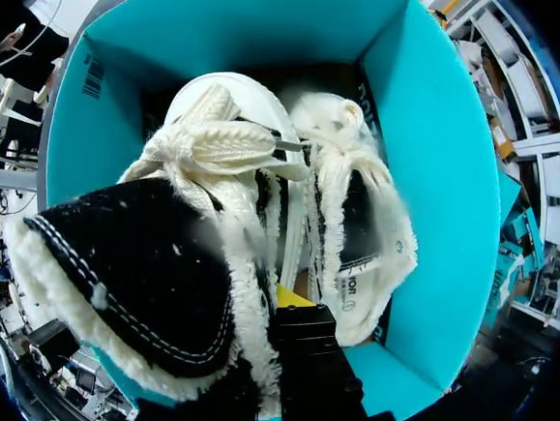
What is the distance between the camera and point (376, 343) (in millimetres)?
218

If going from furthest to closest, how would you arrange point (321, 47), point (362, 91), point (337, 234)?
point (362, 91) > point (321, 47) > point (337, 234)

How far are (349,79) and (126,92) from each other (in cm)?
25.7

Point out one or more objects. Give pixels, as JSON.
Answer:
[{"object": "shoebox", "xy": [449, 187]}]

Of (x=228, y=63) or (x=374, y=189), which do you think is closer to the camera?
(x=374, y=189)

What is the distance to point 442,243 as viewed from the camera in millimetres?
132

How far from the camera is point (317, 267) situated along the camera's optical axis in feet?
0.498

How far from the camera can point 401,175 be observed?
174 millimetres

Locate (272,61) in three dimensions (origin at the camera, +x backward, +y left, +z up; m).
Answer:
(-0.193, 0.007, 0.174)

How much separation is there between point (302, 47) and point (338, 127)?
0.113m

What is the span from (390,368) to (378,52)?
362 millimetres

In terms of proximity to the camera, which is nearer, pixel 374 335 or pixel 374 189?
pixel 374 189

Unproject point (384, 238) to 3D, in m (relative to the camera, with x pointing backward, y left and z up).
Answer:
(-0.145, -0.083, -0.022)

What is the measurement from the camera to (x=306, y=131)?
16.4cm

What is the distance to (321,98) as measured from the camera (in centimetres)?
16.3

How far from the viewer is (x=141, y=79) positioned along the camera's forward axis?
0.505 feet

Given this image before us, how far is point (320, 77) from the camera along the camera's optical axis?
0.209m

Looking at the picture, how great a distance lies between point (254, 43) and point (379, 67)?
0.134 metres
